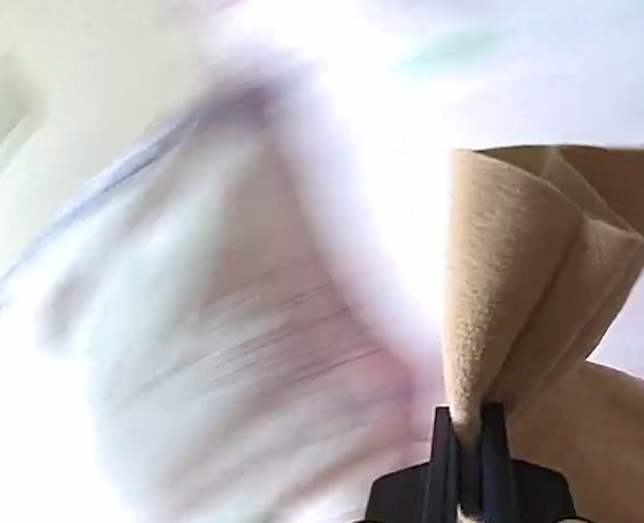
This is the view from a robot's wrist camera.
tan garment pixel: (548, 252)
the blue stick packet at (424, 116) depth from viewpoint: Not in this picture.
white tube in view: N.
